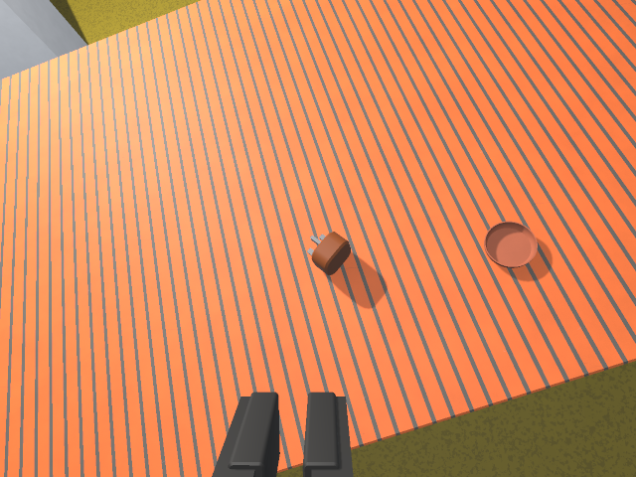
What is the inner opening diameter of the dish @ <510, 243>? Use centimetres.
5.1cm
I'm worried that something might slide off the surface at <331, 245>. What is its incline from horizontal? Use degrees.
1°
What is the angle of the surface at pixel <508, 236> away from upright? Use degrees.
90°
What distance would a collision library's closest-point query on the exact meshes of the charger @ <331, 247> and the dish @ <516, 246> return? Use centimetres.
14.6cm
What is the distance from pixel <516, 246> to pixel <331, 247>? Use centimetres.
20.1cm
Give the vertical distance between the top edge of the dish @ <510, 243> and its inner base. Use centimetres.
0.9cm
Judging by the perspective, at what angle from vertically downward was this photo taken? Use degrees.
26°
